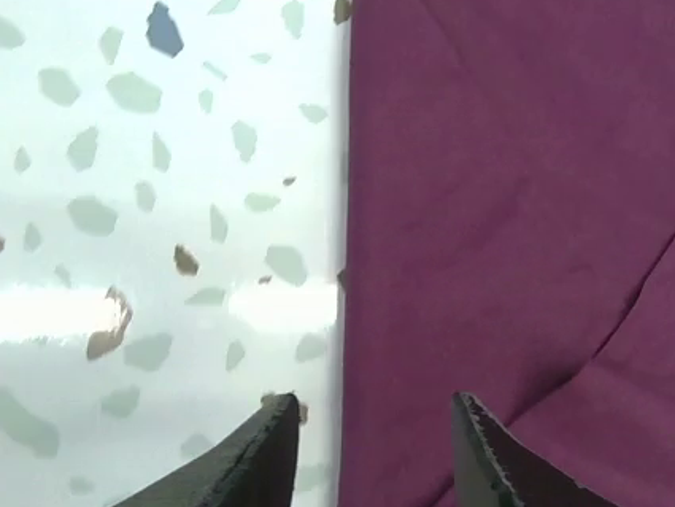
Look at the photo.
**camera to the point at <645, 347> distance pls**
27.7 cm

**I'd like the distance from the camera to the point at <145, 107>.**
25.3 cm

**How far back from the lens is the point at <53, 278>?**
23.9 cm

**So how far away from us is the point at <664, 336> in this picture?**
28.0 cm

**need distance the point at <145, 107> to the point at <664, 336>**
25.1 cm

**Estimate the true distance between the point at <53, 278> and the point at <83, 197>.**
3.2 cm

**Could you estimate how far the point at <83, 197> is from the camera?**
24.5 cm

